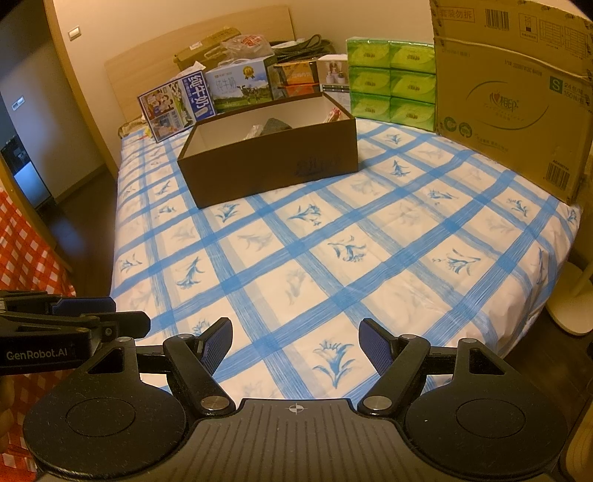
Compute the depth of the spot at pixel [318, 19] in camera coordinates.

129 centimeters

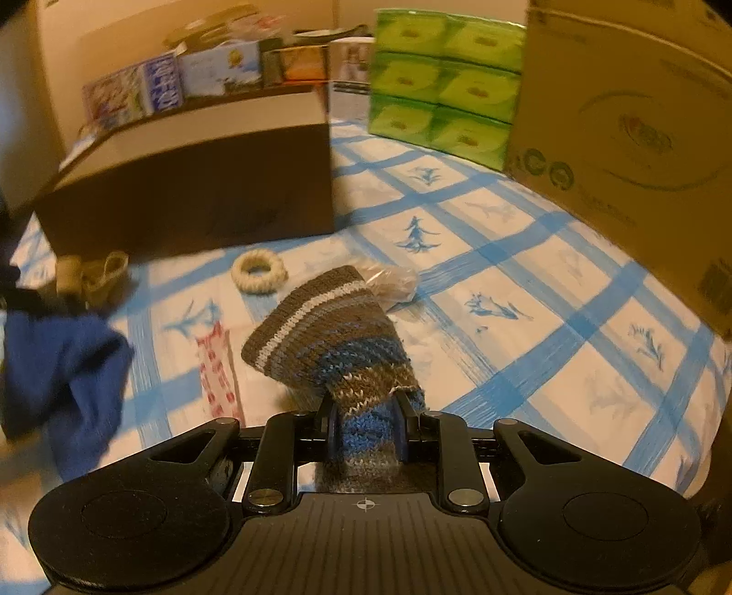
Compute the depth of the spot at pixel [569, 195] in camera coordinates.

38 centimeters

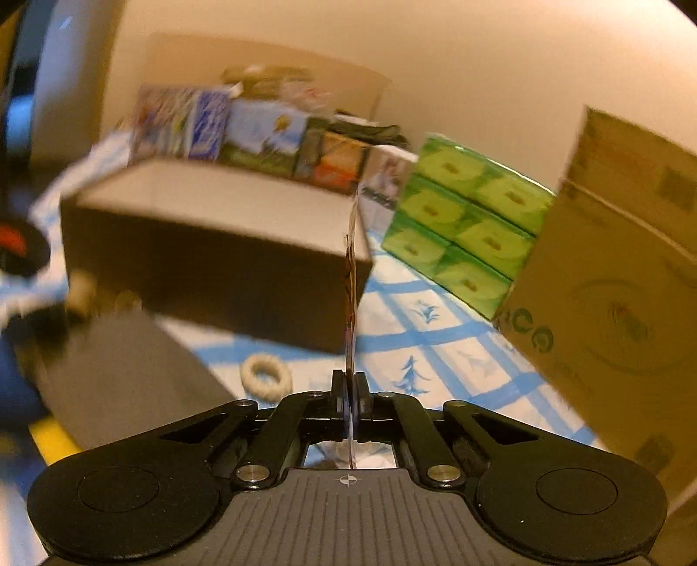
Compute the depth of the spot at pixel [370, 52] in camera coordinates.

147 centimeters

